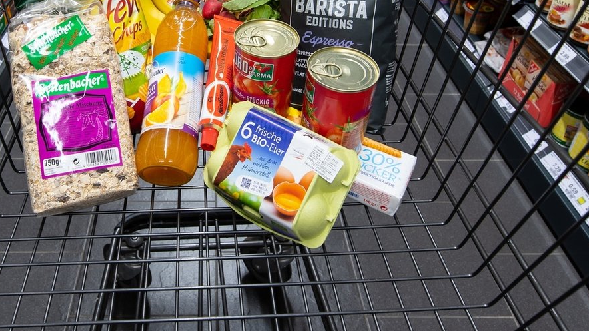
**Guess how far the canned tomato near (339, 94) is from the lens. Tell me briefly.**
The depth is 74.0 cm.

**Guess how far the spot at (281, 157) is from the lens. Tell me briefly.**
The camera is 73.0 cm from the spot at (281, 157).

**Depth reading at the grocery item in cart near (71, 106)? Tell me briefly.**
Looks like 79.4 cm.

**How far from the camera would you say the spot at (249, 146) is? Tell me briefly.**
Depth: 73.9 cm.

**Has the spot at (52, 86) got more than 200 cm of space between it and the camera? True or false?**
False.

**distance the grocery item in cart near (71, 106) and the spot at (52, 86)
Tell me briefly.**
That's roughly 3.1 cm.

**Find the real distance, not the image one, between the canned tomato near (339, 94) and the spot at (82, 82). Tell me briefly.**
approx 28.6 cm

**How far do you reckon the spot at (281, 157) is from the spot at (249, 146)? Tell me briefly.**
approx 3.5 cm

